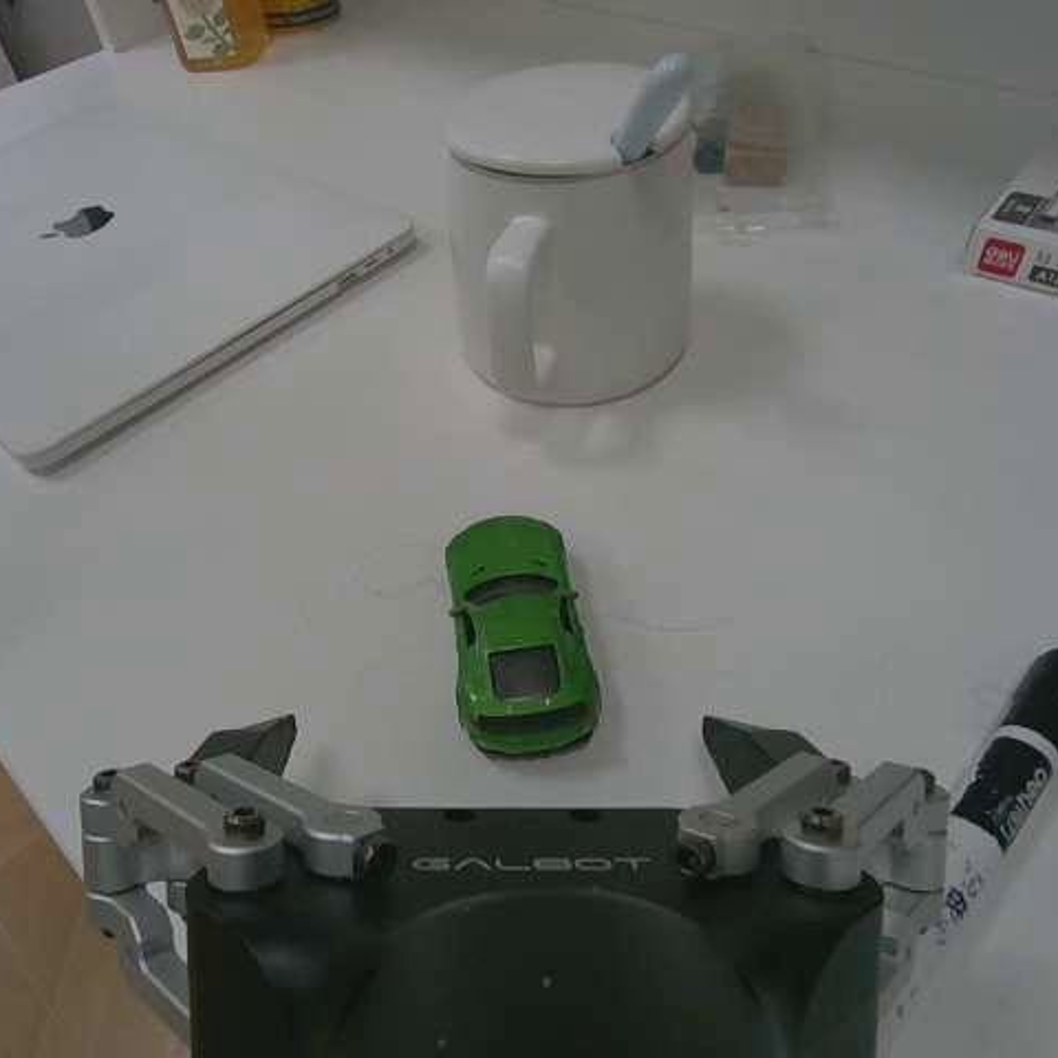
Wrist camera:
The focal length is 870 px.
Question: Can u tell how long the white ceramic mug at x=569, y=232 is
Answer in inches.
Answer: 4.8 inches

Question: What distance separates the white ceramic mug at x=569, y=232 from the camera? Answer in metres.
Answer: 0.275 metres

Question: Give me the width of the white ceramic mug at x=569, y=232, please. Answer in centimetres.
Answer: 8.5 centimetres

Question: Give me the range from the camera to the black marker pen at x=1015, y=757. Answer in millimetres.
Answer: 205 millimetres

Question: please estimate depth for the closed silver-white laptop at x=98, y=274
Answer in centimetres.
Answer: 41.2 centimetres

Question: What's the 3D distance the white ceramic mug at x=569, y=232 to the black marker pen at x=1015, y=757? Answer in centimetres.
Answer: 19.3 centimetres

